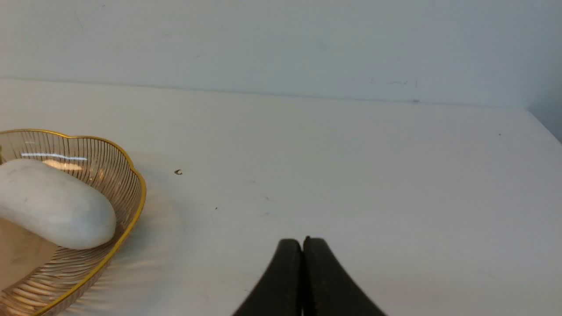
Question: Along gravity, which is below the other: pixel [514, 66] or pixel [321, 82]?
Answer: pixel [321, 82]

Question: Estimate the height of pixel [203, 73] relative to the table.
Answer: 2.7 cm

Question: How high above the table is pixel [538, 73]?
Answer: 5.6 cm

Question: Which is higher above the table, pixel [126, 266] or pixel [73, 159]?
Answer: pixel [73, 159]

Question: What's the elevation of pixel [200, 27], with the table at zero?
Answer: 8.9 cm

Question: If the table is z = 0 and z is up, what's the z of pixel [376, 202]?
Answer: 0.0 cm

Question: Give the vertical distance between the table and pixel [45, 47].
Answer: 4.9 cm

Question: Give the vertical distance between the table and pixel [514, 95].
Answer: 2.1 cm

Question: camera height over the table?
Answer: 23.9 cm

